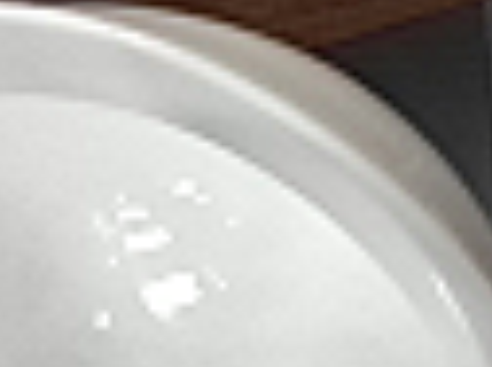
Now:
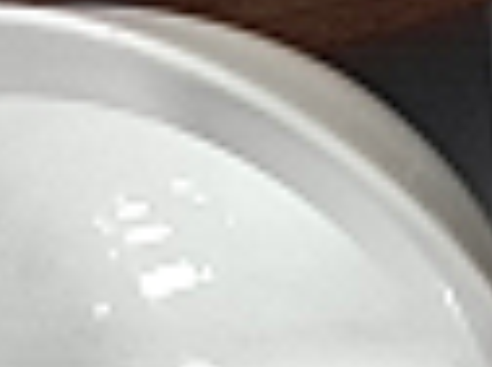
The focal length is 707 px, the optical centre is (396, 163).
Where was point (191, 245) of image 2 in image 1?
[192, 251]
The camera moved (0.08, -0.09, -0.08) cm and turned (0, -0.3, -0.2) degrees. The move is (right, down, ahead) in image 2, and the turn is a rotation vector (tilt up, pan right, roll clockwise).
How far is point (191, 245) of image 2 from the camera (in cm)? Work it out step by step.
Match in image 1: (192, 251)
Lens distortion: small
Without the rotation = (192, 251) rotated by (0, 0.3, 0.2) degrees = (196, 250)
Disparity in x = 196 - 191 = 5 px, too small to triangulate
Depth ≈ 16.3 cm
